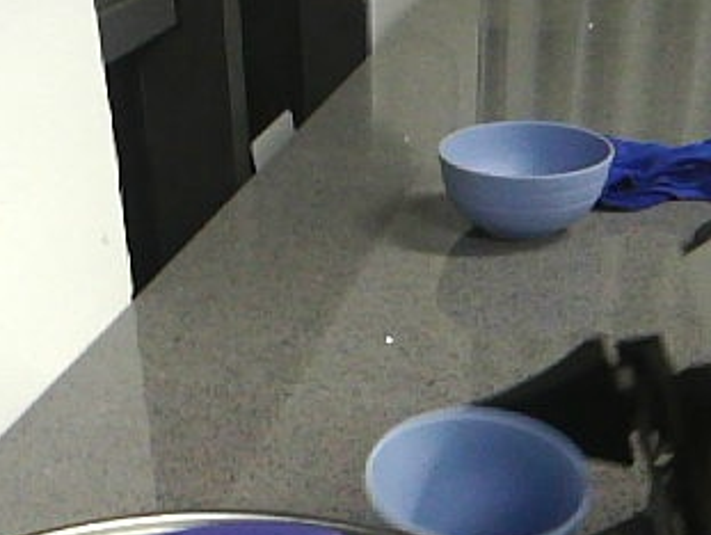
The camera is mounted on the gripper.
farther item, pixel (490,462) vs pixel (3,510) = pixel (3,510)
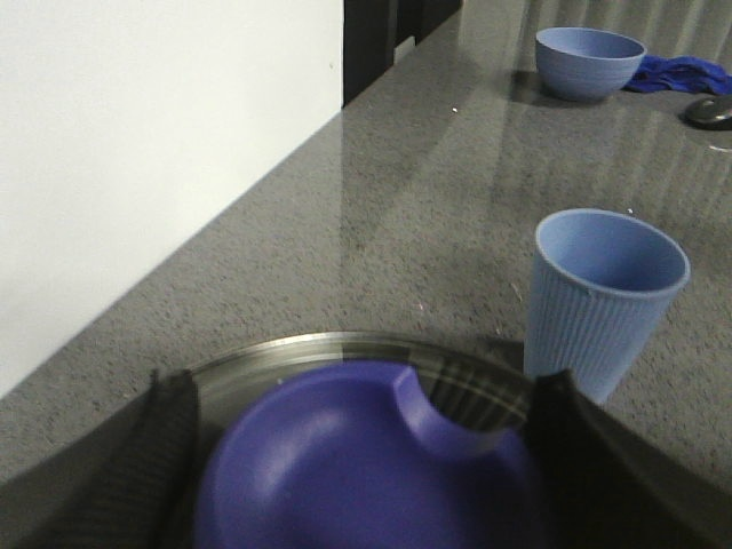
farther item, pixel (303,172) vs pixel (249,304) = pixel (303,172)
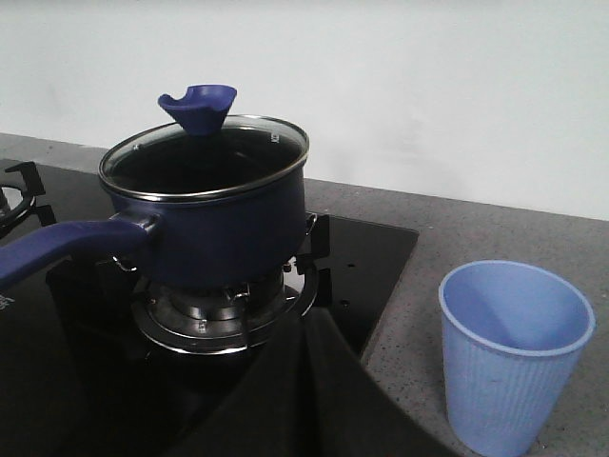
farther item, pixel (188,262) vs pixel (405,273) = pixel (405,273)
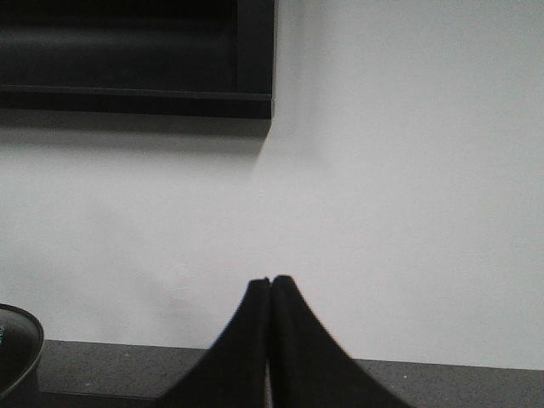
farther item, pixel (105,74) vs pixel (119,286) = pixel (119,286)
